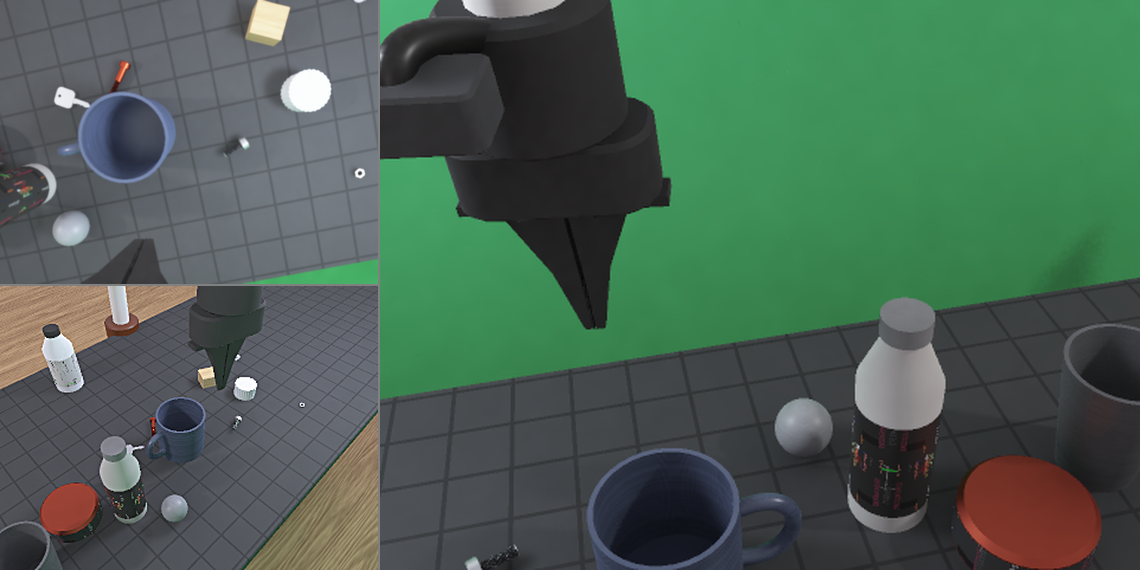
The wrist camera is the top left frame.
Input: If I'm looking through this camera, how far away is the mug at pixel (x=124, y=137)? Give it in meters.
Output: approximately 0.311 meters
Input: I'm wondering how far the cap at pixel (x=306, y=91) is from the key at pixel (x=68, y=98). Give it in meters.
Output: approximately 0.271 meters
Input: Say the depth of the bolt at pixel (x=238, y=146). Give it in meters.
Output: approximately 0.302 meters
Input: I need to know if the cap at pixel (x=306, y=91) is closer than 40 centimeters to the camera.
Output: yes
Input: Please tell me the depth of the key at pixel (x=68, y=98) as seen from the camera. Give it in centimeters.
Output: approximately 30.8 centimeters
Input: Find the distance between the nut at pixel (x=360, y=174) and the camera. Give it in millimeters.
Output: approximately 310 millimeters
